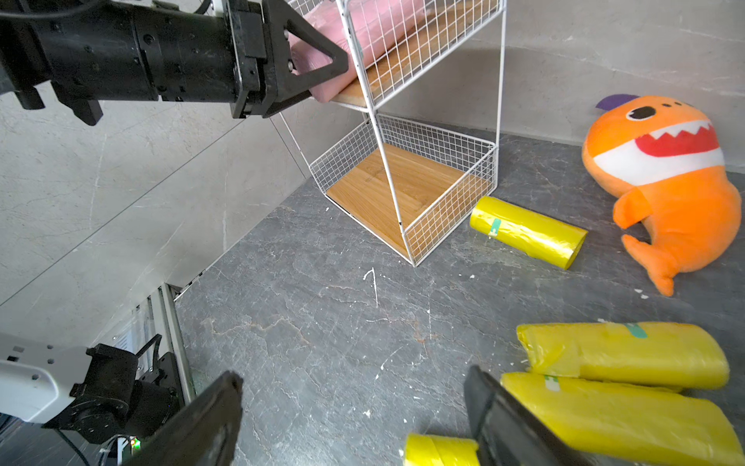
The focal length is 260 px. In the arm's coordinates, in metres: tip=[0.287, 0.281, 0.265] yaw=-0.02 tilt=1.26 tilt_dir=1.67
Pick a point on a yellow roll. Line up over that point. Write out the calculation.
Yellow roll: at (549, 240)
Spot straight below the gripper: (436, 457)
Error right in the image ≈ 0.174 m
Error up in the image ≈ 0.190 m
Image right, in the arm's axes = (cos(yaw), sin(yaw)) = (cos(-0.02), sin(-0.02)) = (1.000, -0.020)
Image up, in the arm's axes = (-sin(yaw), cos(yaw)) = (0.020, 1.000)
Move = error right × image right + error up × image up = 0.174 × (1.000, -0.020) + 0.190 × (0.020, 1.000) = (0.178, 0.187) m
New position = tip + move = (0.287, 0.281) + (0.178, 0.187) = (0.465, 0.468) m
Length of the move = √(0.178² + 0.187²) = 0.258 m
Lined up before the move (within 0.02 m)? 0.258 ≥ 0.02, so no
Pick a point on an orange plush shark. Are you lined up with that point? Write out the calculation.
Orange plush shark: at (653, 157)
Spot straight below the gripper: (436, 457)
Error right in the image ≈ 0.291 m
Error up in the image ≈ 0.235 m
Image right, in the arm's axes = (cos(yaw), sin(yaw)) = (cos(-0.02), sin(-0.02)) = (1.000, -0.020)
Image up, in the arm's axes = (-sin(yaw), cos(yaw)) = (0.020, 1.000)
Move = error right × image right + error up × image up = 0.291 × (1.000, -0.020) + 0.235 × (0.020, 1.000) = (0.296, 0.229) m
New position = tip + move = (0.287, 0.281) + (0.296, 0.229) = (0.583, 0.510) m
Length of the move = √(0.296² + 0.229²) = 0.374 m
Lined up (within 0.02 m)? 0.374 ≥ 0.02, so no
